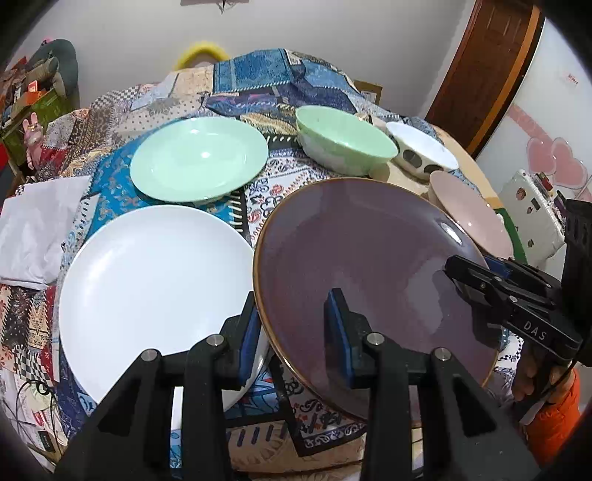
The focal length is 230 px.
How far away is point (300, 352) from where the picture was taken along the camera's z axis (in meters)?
0.101

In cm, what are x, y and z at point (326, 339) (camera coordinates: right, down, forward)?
(1.6, 5.3, 11.2)

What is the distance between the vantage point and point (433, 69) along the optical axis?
4.699 ft

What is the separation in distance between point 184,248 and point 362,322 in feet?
0.529

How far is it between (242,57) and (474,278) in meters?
0.878

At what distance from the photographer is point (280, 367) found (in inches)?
5.77

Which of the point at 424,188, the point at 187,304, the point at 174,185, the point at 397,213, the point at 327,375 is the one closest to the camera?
the point at 327,375

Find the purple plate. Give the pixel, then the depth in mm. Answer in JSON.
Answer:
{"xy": [370, 259], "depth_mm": 156}

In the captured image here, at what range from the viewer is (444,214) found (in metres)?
0.181

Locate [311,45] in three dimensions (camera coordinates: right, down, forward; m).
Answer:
(0.104, -1.345, 1.153)

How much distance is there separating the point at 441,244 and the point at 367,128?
228 mm

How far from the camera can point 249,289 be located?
0.565ft

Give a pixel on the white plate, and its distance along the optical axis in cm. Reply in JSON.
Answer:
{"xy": [148, 289], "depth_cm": 15.8}

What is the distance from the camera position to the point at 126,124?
1.216 feet

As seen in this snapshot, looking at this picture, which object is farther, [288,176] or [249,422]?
[288,176]

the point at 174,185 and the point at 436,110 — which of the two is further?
the point at 436,110

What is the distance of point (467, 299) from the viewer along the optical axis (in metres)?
0.146

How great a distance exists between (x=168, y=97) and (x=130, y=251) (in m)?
0.539

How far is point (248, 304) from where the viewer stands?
10.5cm
